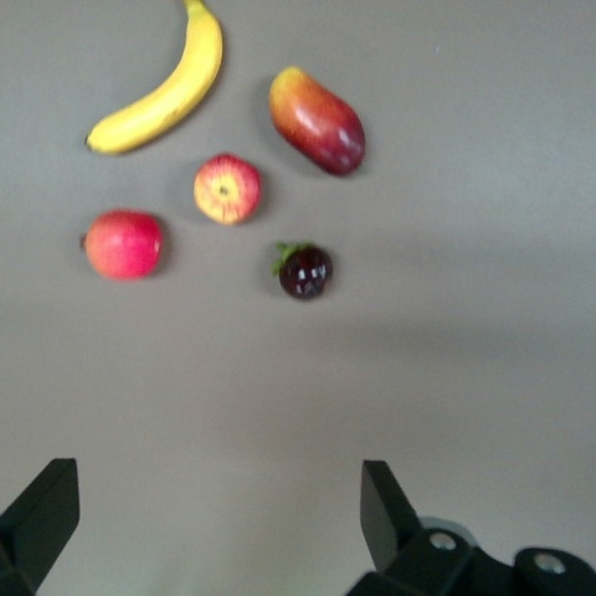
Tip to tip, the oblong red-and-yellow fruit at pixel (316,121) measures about 12 cm.
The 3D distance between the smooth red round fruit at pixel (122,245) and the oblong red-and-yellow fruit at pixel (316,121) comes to 23 cm.
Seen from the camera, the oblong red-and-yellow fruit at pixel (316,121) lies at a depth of 46 cm.
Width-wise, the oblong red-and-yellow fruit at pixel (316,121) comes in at 6 cm.
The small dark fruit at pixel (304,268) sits 50 cm from the camera.
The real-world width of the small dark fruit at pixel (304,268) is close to 6 cm.
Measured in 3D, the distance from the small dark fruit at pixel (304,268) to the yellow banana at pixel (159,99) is 23 cm.
